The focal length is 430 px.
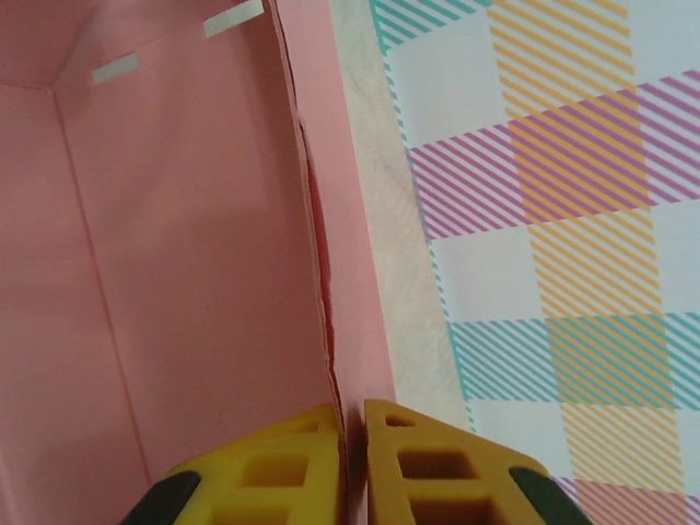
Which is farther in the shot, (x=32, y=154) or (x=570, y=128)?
(x=570, y=128)

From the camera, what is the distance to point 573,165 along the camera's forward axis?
13.06 inches

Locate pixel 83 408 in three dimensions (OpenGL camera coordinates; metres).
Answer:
(-0.085, -0.047, -0.139)

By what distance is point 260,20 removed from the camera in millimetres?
109

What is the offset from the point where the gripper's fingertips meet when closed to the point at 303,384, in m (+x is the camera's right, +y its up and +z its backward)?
(-0.013, 0.001, -0.029)

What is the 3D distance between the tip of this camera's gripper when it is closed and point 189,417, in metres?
0.074

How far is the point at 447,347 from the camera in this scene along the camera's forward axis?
1.294ft

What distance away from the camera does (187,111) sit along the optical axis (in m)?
0.124

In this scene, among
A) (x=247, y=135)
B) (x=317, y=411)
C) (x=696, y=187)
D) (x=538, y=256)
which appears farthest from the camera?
(x=538, y=256)

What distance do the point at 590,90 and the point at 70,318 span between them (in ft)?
1.149

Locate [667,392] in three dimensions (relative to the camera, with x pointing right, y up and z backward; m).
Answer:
(0.267, -0.106, -0.351)

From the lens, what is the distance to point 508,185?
0.359 m

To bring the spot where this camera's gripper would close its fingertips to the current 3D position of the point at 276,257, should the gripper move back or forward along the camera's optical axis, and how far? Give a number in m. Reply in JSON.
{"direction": "forward", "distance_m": 0.025}

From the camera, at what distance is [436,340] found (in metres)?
0.378

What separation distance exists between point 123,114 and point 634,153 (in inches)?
13.14

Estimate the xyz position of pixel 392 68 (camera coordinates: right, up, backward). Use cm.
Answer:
(4.1, 16.9, -37.0)

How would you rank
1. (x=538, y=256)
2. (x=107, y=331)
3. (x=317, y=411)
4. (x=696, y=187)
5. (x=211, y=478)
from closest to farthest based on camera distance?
(x=211, y=478) < (x=317, y=411) < (x=107, y=331) < (x=696, y=187) < (x=538, y=256)

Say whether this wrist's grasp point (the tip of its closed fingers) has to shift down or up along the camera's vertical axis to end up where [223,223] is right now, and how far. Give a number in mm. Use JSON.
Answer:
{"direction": "up", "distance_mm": 47}

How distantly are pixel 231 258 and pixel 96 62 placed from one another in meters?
0.077

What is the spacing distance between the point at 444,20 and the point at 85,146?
30.2cm

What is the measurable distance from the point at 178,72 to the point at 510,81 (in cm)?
28.8

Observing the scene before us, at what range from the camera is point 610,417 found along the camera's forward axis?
0.380 m

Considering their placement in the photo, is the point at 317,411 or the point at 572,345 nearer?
the point at 317,411

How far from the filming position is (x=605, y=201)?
0.329 meters

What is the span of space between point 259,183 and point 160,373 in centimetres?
7.6

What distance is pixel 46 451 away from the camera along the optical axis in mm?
130

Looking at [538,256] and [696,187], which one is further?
[538,256]
